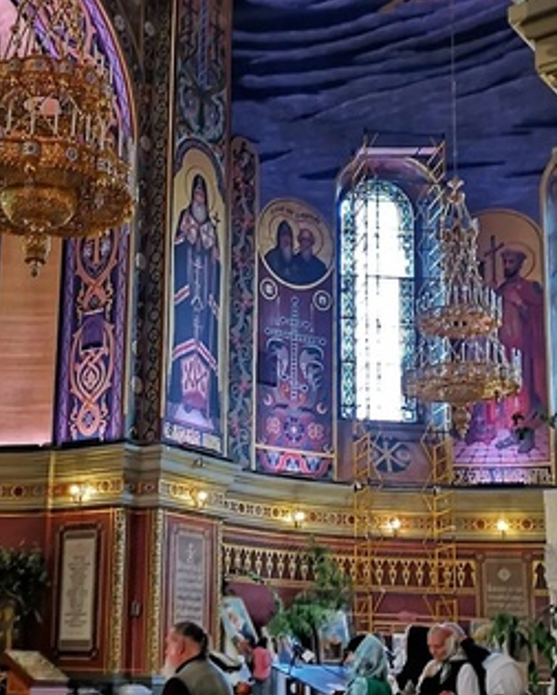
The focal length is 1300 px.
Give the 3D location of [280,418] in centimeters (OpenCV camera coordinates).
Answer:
(3, 114, 2106)

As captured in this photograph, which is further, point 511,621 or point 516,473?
point 516,473

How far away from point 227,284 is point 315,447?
3.38 m

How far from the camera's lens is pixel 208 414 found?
1879 cm

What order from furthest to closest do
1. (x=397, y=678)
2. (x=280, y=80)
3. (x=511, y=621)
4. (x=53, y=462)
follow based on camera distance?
(x=280, y=80) → (x=53, y=462) → (x=397, y=678) → (x=511, y=621)

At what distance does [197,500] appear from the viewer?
18.2 meters

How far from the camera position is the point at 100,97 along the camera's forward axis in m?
11.6

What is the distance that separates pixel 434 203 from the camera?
22.6 m

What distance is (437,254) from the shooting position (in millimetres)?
22728

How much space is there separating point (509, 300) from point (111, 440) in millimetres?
7716

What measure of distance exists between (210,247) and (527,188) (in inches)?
239

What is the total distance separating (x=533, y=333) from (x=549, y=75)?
15.6 metres

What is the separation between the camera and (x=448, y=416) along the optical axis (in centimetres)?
2183

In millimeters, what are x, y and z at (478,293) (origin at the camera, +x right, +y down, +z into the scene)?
(2742, -753, 18149)

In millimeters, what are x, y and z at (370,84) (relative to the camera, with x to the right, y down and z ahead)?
(1615, -4601, 22689)

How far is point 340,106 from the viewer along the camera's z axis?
2264 cm

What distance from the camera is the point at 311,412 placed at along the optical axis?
21454mm

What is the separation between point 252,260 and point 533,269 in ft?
15.4

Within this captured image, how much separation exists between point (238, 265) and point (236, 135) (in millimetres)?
2286

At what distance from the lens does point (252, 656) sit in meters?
15.9

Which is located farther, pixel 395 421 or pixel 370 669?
pixel 395 421

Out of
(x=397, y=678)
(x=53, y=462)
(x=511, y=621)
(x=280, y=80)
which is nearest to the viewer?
(x=511, y=621)
